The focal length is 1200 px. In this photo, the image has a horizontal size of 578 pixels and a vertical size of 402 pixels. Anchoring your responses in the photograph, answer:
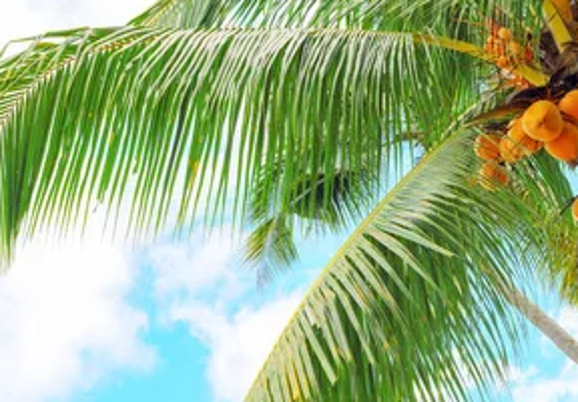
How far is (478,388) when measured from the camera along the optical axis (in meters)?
3.61

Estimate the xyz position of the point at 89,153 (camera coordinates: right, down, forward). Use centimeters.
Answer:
(-65, -15, 386)

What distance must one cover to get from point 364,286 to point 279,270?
7146mm

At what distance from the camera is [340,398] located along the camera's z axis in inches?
128

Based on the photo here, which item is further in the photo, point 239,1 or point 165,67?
point 239,1

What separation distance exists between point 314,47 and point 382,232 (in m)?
0.71

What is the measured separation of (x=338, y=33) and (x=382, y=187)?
2.18 feet

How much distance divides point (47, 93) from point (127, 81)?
27 centimetres

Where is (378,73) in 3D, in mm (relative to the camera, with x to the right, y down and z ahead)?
(281, -401, 3771)

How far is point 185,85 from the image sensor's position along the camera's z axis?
3.77m

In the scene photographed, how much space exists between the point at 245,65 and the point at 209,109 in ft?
0.59

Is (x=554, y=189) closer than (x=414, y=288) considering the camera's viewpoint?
No

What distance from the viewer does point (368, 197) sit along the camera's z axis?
508 cm

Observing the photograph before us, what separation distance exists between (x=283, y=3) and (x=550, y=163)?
3.99ft

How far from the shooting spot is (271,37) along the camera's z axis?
12.6 feet

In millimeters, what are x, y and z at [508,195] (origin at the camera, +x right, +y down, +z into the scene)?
(687, -16, 3761)

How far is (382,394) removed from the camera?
3.33 meters

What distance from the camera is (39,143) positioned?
3.87 meters

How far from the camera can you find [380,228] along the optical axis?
349 centimetres

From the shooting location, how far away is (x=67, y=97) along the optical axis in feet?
12.5
